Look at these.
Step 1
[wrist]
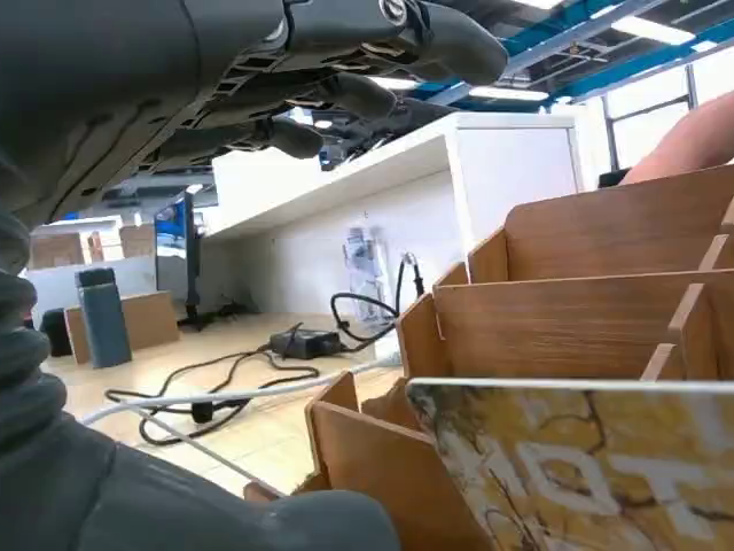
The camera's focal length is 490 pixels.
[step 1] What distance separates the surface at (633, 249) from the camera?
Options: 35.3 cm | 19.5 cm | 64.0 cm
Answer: 19.5 cm
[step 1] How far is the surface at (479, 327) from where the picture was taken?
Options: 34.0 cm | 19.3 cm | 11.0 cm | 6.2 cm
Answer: 19.3 cm
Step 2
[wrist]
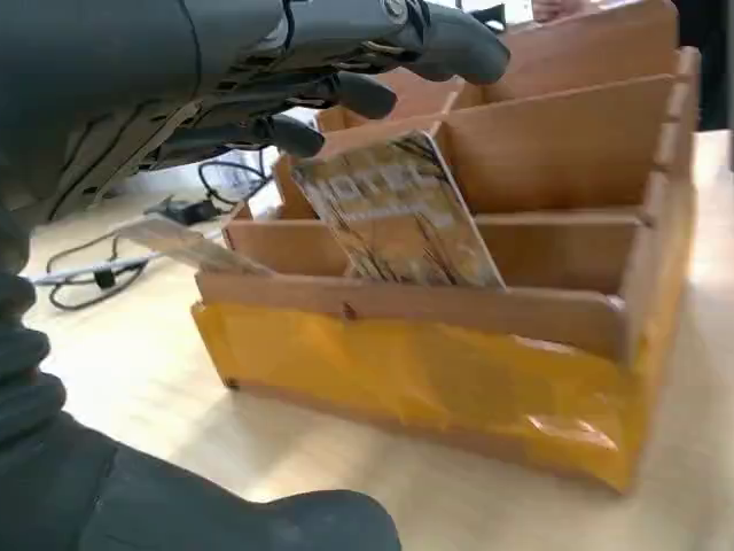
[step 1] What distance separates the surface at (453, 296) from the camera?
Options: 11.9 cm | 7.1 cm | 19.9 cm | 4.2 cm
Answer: 19.9 cm
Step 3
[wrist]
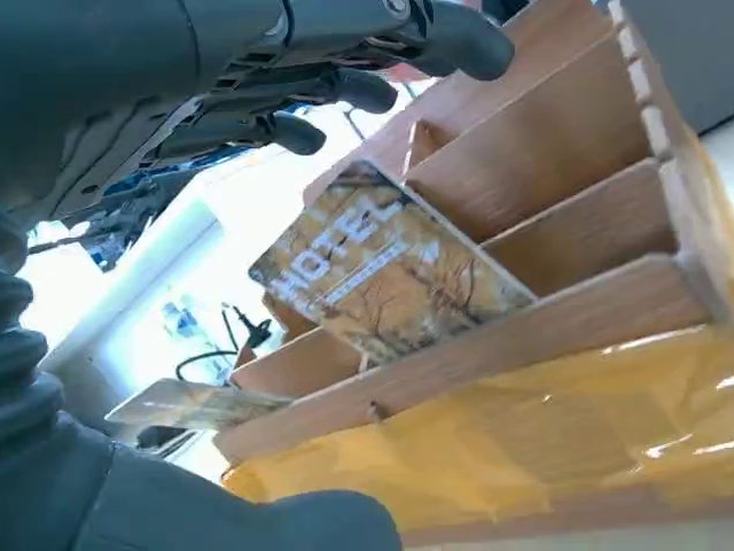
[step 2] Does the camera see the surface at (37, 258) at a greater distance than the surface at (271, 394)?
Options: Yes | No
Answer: Yes
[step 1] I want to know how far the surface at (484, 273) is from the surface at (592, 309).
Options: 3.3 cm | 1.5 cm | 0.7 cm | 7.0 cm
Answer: 7.0 cm
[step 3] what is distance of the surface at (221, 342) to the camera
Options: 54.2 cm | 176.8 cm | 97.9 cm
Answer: 97.9 cm
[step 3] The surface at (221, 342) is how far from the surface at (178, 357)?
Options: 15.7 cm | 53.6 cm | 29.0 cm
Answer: 15.7 cm
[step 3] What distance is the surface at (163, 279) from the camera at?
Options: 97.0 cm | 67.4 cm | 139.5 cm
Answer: 97.0 cm
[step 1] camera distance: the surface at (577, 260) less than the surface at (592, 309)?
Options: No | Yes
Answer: No
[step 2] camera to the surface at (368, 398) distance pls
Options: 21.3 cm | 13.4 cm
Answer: 21.3 cm
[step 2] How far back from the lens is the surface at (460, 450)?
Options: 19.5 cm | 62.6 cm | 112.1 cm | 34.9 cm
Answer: 19.5 cm
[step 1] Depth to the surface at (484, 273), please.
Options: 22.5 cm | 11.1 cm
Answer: 22.5 cm
